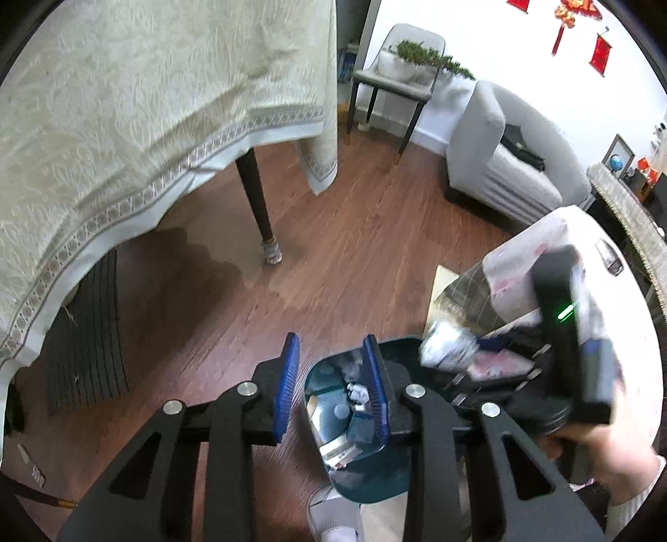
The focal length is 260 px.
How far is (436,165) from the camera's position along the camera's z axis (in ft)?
4.470

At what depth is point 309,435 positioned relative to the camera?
0.504m

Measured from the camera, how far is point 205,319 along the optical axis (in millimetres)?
612

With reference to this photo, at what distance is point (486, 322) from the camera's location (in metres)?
0.394

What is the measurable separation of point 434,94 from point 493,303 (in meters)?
1.517

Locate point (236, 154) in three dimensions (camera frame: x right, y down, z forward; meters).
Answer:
(-0.124, -0.160, 0.294)

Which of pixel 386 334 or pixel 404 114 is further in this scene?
pixel 404 114

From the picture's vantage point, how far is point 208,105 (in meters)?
0.202

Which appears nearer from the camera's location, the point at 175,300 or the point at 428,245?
the point at 175,300

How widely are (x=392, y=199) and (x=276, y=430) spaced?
3.549ft

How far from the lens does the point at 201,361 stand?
54.9 cm

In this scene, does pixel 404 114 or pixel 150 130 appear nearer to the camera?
pixel 150 130

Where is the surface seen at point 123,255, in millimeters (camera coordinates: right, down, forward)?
(-709, -72, 657)

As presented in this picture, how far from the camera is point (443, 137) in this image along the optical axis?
55.36 inches

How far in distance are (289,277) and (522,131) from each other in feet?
5.046

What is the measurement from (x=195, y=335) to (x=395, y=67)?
1.418 meters

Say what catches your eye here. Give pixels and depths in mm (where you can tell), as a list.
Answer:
- chair [391,83]: 953 mm
- dark teal trash bin [367,480]: 438 mm
- paper ball [448,347]: 205 mm
- dark mat [87,337]
- cream tablecloth [125,116]
- dark leg [259,200]: 556 mm

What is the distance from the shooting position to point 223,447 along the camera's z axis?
5.1 cm
